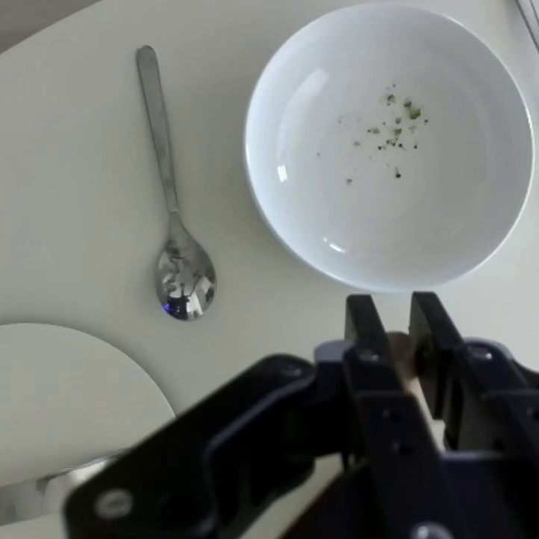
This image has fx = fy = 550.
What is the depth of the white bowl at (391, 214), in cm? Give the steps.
Real size: about 17.8 cm
Edges: (245, 148), (532, 148)
Size in pixels = 532 - 245 = 287 px
Depth = focal length * real size / size in pixels = 550 * 17.8 / 287 = 34.1 cm
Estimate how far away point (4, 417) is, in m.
0.34
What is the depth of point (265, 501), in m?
0.11
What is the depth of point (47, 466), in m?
0.35
